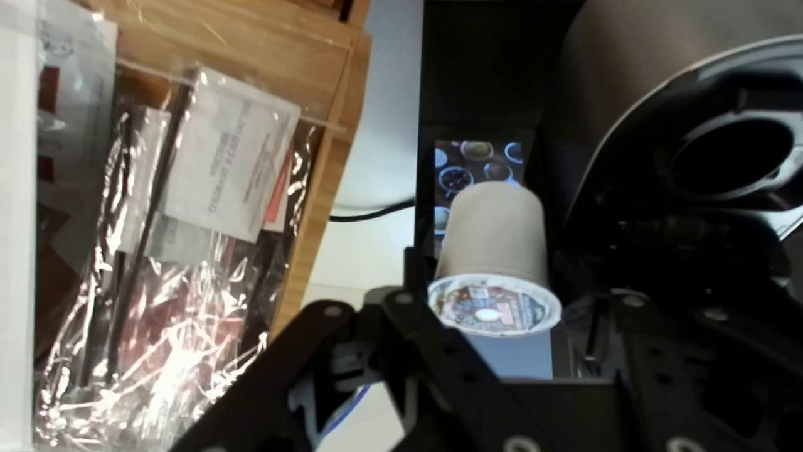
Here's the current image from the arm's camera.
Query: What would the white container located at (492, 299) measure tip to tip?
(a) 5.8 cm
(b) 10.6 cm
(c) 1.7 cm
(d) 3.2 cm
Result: (a)
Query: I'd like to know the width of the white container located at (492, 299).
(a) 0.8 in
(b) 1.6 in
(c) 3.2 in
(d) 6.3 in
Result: (b)
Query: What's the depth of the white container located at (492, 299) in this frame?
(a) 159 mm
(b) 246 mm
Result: (a)
